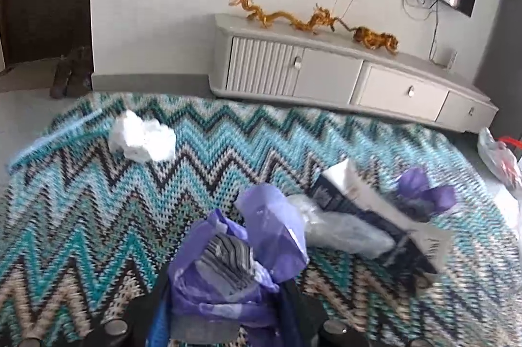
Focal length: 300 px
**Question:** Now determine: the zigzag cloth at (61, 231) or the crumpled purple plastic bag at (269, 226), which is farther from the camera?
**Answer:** the zigzag cloth

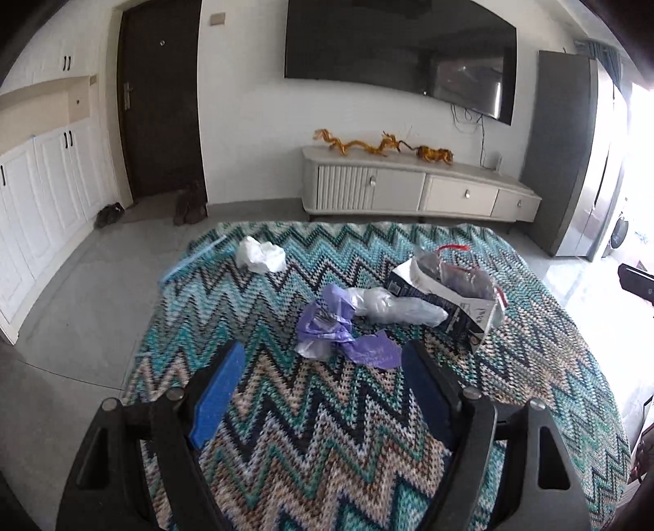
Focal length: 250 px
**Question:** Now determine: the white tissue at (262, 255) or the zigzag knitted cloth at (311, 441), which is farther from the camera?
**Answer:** the white tissue

